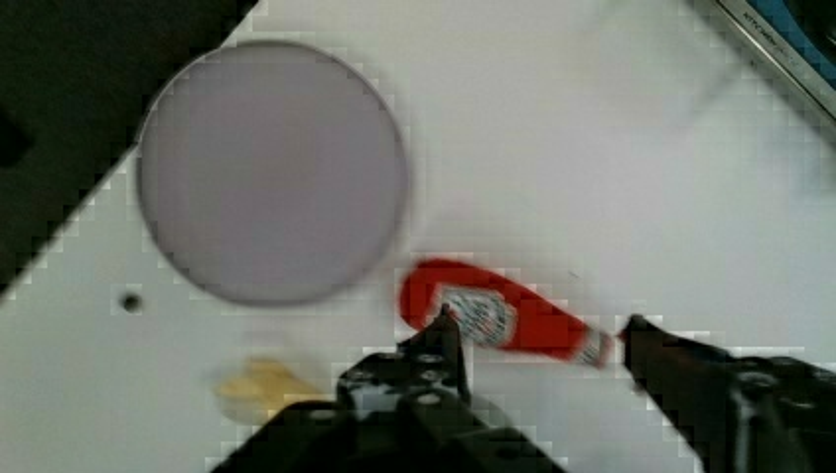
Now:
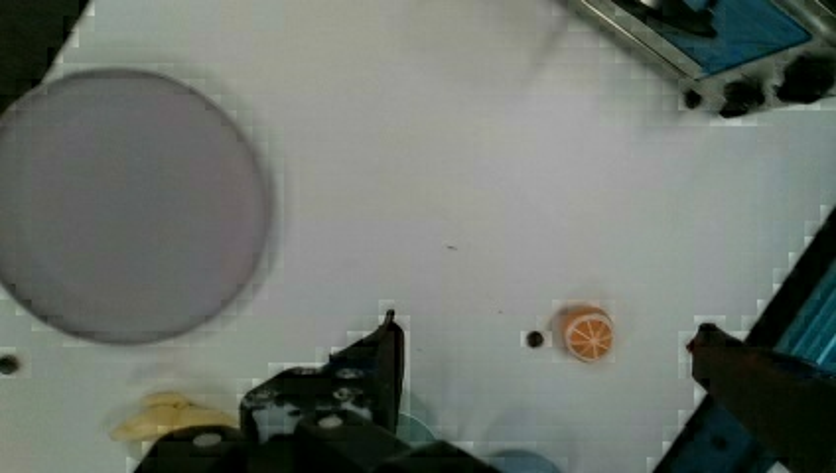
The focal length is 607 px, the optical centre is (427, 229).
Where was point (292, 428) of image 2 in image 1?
on the gripper
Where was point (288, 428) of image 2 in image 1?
on the gripper
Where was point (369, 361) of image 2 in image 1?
on the gripper
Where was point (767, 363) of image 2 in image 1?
on the gripper
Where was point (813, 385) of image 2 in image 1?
on the gripper
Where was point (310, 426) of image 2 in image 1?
on the gripper
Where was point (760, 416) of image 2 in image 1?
on the gripper
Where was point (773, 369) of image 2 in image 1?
on the gripper
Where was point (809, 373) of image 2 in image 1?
on the gripper
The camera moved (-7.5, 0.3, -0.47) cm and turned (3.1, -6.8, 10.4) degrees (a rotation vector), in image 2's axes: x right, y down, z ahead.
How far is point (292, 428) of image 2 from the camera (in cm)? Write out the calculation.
Match in image 1: it moves with the camera, so can't triangulate
Depth by eye ~ 10.5 cm
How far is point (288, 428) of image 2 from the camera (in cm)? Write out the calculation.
Match in image 1: it moves with the camera, so can't triangulate
Depth by eye ~ 10.5 cm
